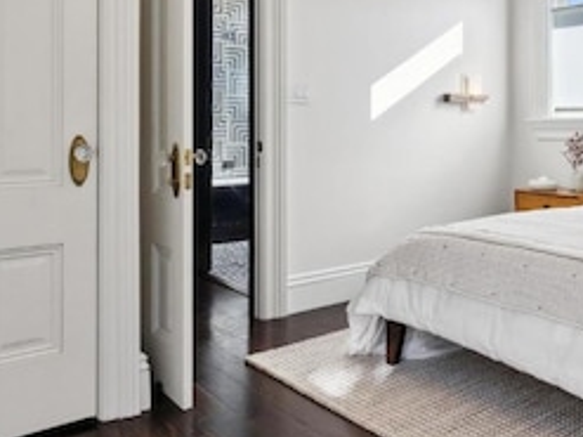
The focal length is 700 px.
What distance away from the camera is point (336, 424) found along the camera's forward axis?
104 inches

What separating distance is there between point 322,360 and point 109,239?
1.17m

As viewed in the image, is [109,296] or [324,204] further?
[324,204]

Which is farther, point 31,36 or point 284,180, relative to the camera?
point 284,180

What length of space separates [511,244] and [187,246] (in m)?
1.23

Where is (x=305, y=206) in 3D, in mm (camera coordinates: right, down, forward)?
(101, -83, 4082)

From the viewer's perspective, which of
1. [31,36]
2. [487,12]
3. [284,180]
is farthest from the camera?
[487,12]

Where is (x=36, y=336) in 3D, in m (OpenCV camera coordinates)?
(-0.83, 0.37, 2.55)

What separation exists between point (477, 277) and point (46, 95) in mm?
1685

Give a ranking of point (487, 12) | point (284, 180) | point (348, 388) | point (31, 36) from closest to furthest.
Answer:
point (31, 36), point (348, 388), point (284, 180), point (487, 12)

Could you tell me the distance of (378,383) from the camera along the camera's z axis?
2.96 metres

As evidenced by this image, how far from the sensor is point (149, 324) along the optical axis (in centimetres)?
302

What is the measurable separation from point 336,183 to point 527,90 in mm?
1778

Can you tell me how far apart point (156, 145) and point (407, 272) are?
3.79 feet

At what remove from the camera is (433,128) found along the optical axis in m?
4.59

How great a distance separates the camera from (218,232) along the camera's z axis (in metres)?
5.28

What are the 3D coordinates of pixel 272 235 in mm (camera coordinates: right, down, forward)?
(-83, 75, 3961)

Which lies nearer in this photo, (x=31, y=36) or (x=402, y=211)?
(x=31, y=36)

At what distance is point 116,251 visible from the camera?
104 inches

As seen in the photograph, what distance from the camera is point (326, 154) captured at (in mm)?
4116

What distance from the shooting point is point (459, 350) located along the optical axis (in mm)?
3237

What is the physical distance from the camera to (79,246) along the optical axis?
2580mm

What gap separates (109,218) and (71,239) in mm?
139
